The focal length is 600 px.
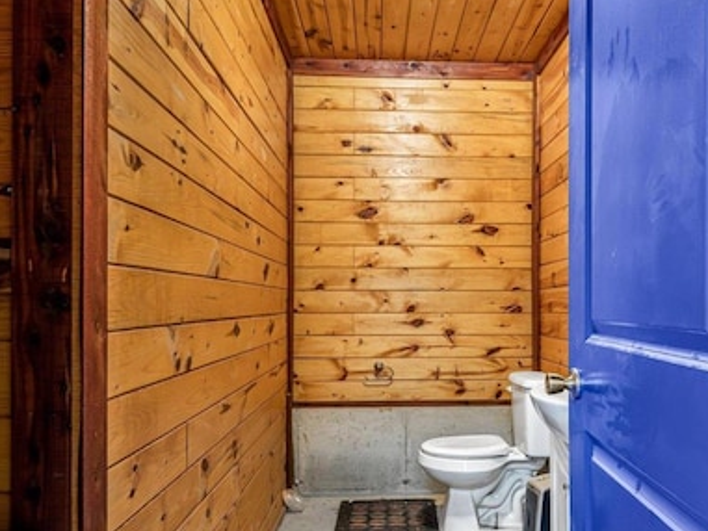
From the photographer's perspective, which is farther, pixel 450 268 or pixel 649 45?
pixel 450 268

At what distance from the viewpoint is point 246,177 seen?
2.38 m

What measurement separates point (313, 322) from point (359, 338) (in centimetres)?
29

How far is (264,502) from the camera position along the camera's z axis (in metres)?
2.63

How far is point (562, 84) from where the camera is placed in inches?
120

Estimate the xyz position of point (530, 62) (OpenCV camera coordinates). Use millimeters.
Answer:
(1043, -1180, 3515)

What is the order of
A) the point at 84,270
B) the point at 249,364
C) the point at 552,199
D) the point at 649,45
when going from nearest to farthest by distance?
the point at 649,45, the point at 84,270, the point at 249,364, the point at 552,199

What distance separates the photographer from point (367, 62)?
141 inches

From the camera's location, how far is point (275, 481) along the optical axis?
2929 mm

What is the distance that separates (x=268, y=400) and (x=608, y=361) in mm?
2012

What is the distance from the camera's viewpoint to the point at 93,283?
1.09 m

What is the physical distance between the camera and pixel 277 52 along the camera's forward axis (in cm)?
321

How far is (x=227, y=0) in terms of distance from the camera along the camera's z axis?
212 cm

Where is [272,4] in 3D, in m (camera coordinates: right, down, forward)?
(-0.37, -1.20, 2.94)

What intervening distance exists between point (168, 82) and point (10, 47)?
45 centimetres

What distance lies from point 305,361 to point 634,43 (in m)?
2.77

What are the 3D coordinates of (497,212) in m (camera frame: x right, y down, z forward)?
(0.85, -0.31, 3.48)

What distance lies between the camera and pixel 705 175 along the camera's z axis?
707 mm

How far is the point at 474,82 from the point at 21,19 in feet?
9.34

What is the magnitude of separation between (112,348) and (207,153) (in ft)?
2.75

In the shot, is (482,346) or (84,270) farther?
(482,346)

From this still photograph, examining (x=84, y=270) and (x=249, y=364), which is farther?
(x=249, y=364)

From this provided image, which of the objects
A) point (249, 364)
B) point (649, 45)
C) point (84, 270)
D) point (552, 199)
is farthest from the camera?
point (552, 199)
